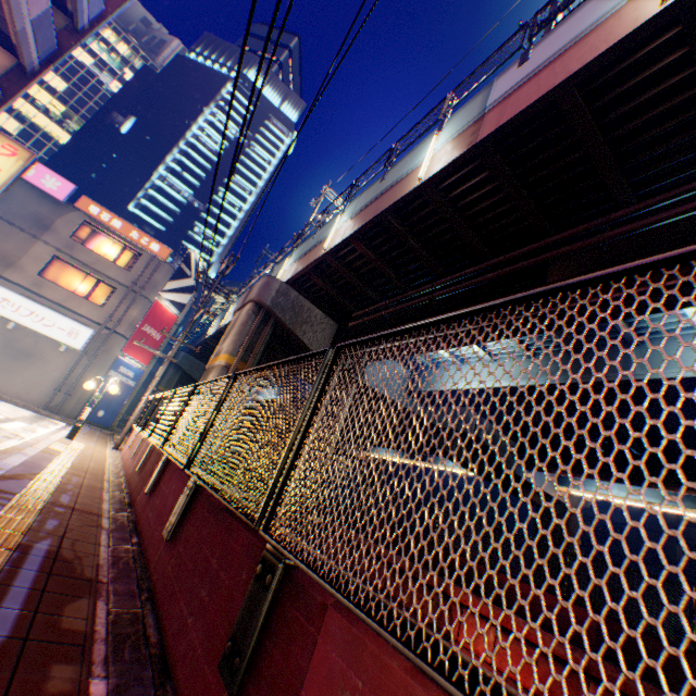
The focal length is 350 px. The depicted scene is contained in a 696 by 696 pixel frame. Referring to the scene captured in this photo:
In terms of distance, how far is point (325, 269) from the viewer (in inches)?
591

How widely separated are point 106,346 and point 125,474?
16.9 metres

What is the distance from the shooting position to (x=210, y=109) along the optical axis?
5803 cm

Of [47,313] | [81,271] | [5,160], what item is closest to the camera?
[5,160]

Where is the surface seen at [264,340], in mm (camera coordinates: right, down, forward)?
(-3832, -326, 16031)

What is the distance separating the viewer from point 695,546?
101ft

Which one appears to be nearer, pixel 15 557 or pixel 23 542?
pixel 15 557

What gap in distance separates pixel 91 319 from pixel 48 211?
7.05 m

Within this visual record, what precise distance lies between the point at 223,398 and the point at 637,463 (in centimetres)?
385

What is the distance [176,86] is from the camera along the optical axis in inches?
2181

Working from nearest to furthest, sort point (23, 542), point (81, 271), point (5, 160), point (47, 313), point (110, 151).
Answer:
point (23, 542) → point (5, 160) → point (47, 313) → point (81, 271) → point (110, 151)

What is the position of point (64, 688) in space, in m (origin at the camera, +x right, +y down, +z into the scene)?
(-1.54, 1.86, 1.90)

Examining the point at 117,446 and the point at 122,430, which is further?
the point at 122,430

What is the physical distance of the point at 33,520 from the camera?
13.0 ft

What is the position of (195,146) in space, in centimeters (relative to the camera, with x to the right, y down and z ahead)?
(-2446, -3230, 5572)

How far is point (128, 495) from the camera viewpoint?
22.2ft

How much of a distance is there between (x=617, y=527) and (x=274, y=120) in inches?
3111

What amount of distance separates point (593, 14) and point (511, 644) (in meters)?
14.9

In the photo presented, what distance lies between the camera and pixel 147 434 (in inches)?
329

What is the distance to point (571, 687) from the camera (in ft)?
27.5

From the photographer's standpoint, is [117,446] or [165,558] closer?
[165,558]

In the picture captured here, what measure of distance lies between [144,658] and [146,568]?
165cm

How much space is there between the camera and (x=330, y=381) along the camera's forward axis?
2.22m
